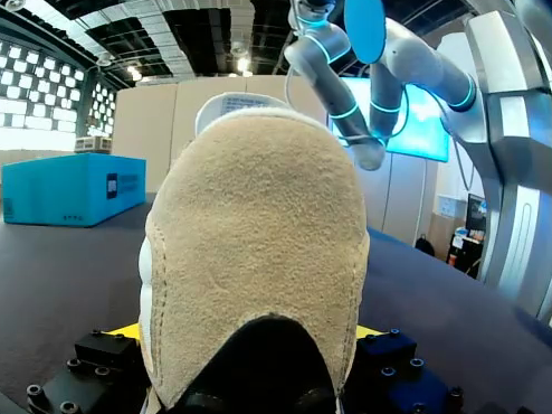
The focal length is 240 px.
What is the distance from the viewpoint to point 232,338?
0.057m

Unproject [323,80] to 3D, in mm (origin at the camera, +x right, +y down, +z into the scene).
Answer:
(129, -327, 539)

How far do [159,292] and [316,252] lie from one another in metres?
0.050

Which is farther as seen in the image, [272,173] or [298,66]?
[298,66]

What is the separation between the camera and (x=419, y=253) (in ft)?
1.291

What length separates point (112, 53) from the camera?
3653 millimetres

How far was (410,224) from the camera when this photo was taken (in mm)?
2465

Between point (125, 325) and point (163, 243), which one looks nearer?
point (163, 243)

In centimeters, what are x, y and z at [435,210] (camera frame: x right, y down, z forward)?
(208.3, -0.6, 257.5)

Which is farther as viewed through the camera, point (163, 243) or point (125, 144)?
point (125, 144)

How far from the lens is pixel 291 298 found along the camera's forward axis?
6.5 cm

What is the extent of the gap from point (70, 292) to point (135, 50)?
6.113m

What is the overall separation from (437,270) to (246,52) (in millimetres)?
6223

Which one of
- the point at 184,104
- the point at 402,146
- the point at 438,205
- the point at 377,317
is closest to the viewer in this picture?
the point at 377,317

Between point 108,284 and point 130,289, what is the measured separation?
0.025 metres

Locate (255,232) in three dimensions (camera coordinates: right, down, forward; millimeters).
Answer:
(-6, 7, 68)

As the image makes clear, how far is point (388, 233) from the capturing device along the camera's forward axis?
248.9cm

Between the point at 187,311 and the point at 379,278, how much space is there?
268 millimetres

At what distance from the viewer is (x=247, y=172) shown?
0.069 meters

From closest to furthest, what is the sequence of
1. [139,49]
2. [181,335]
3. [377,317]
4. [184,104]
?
[181,335], [377,317], [184,104], [139,49]

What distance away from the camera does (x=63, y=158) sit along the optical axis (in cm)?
29.9

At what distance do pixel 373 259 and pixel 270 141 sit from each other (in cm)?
32.8

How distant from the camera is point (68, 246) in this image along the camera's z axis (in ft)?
0.774
